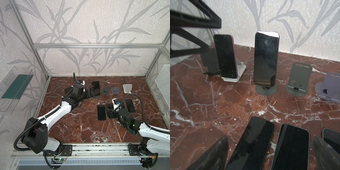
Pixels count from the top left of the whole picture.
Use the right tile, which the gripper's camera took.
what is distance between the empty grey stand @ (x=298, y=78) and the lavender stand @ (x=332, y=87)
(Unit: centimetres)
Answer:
Close to 9.9 centimetres.
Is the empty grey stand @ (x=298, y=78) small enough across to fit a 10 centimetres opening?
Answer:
yep
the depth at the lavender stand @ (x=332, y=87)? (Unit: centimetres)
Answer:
I'd say 28.1 centimetres.
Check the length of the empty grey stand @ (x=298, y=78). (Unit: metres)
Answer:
Approximately 0.109 metres.
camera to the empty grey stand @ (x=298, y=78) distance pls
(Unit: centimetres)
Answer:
The empty grey stand @ (x=298, y=78) sits about 29.7 centimetres away.
